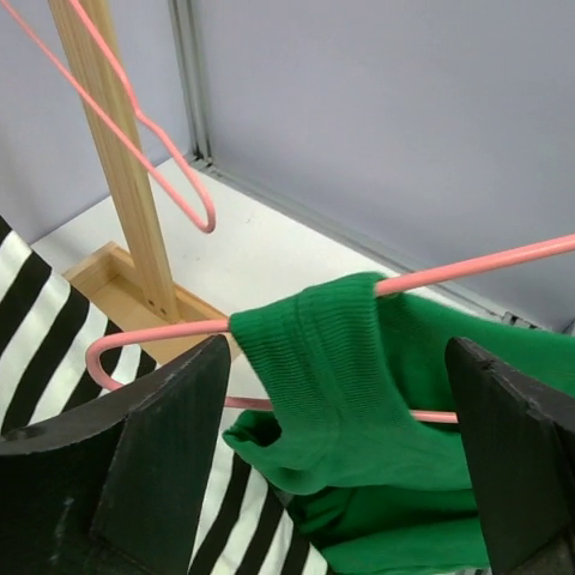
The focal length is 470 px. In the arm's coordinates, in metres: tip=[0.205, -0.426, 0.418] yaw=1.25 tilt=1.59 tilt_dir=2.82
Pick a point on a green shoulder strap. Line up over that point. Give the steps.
Green shoulder strap: at (334, 383)
Where the gripper would land: (335, 386)
Error right in the image ≈ -0.001 m
Error up in the image ≈ 0.002 m
Image right, in the arm's axes = (cos(yaw), sin(yaw)) = (cos(1.25), sin(1.25)) = (0.315, 0.949)
Image up, in the arm's axes = (-sin(yaw), cos(yaw)) = (-0.949, 0.315)
Move = error right × image right + error up × image up = -0.001 × (0.315, 0.949) + 0.002 × (-0.949, 0.315) = (-0.002, 0.000) m
Goal = tip + move = (0.205, -0.426) + (-0.002, 0.000) = (0.203, -0.426) m
Length of the move = √((-0.002)² + 0.000²) = 0.002 m
Lined up to begin with (within 0.02 m)? 0.002 < 0.02, so yes
